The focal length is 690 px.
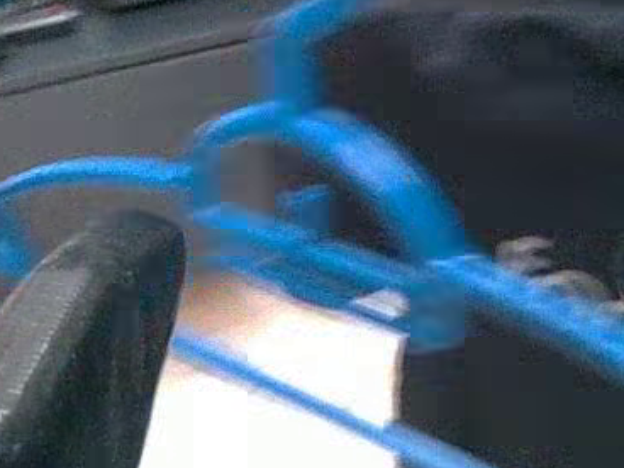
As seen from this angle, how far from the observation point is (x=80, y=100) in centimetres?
84.3

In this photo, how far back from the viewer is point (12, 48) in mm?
893

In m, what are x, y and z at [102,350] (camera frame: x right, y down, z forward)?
(-0.021, 0.011, 0.070)

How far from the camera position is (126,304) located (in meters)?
0.08

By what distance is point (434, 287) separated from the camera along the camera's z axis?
6.42 inches

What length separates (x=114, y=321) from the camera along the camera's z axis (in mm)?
73

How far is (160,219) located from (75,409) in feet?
0.10

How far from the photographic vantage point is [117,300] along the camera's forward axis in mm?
75

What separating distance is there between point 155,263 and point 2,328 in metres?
0.02

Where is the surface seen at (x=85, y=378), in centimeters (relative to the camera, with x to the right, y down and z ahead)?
(-2.1, 1.3, 6.7)

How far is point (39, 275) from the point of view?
0.07m

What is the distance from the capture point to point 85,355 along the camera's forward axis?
6.7cm
